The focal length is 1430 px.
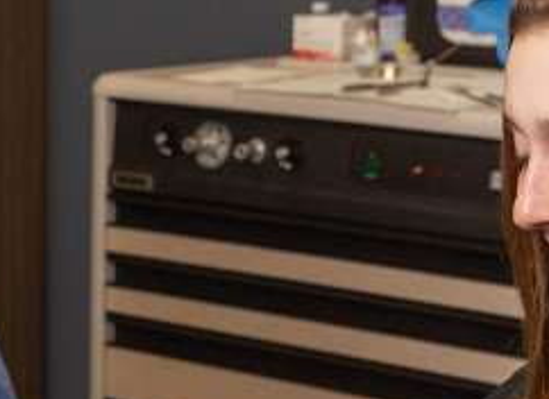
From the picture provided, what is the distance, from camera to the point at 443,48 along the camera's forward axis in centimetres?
237

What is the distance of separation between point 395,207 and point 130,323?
0.52m

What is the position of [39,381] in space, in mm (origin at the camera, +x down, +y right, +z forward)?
(386, -495, 2988)

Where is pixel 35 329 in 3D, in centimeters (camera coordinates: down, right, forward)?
(27, -50, 296)

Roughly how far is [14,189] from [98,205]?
624 mm

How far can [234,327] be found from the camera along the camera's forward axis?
7.19 feet

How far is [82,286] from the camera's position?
2974 mm

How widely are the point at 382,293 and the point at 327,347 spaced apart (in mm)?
124

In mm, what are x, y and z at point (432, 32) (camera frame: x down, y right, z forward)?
(-273, 256, 2370)

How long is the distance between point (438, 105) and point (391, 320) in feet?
1.05

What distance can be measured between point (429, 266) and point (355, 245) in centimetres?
12

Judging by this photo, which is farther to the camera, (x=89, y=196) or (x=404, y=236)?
(x=89, y=196)

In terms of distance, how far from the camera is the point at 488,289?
1.98m

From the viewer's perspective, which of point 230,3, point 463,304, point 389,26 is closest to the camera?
point 463,304

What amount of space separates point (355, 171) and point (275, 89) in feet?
0.57

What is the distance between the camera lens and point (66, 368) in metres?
3.00

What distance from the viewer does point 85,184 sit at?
2951 millimetres

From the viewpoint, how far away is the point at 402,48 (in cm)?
235

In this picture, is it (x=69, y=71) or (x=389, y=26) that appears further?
(x=69, y=71)

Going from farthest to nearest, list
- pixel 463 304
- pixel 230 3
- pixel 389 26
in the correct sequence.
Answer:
pixel 230 3, pixel 389 26, pixel 463 304

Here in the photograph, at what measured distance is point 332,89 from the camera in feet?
6.97

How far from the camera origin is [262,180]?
2.13 m
